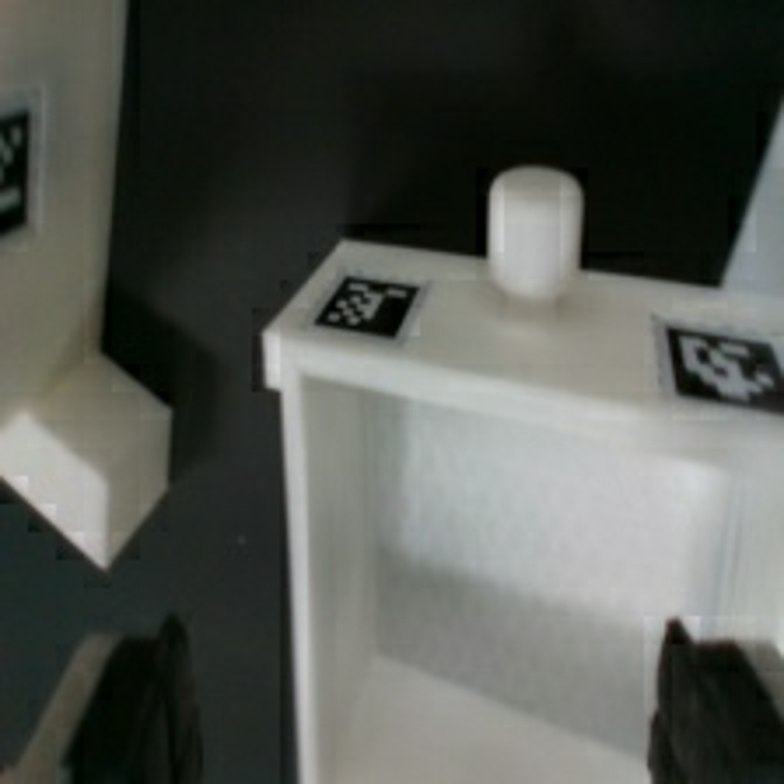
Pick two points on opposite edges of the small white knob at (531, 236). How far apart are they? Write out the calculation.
Real size ≈ 1.8 cm
Edges: (491, 236), (579, 236)
Size in the image = 579 − 491 = 88 px
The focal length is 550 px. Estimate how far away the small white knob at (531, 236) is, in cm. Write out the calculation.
Distance = focal length × real size ÷ size in the image = 550 × 1.8 ÷ 88 = 11.2 cm
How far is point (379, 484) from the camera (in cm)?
17.2
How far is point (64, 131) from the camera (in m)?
0.164
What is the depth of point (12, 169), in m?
0.152
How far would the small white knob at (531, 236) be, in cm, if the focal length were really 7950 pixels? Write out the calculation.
Distance = focal length × real size ÷ size in the image = 7950 × 1.8 ÷ 88 = 162.6 cm
